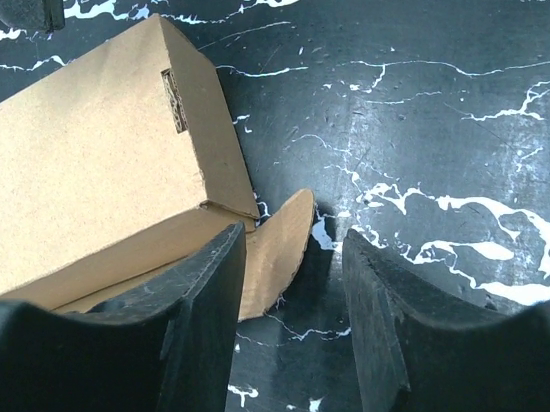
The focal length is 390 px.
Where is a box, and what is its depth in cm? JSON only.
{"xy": [116, 170], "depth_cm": 15.8}
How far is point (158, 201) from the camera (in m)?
0.149
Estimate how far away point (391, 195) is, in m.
0.176
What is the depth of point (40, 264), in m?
0.160
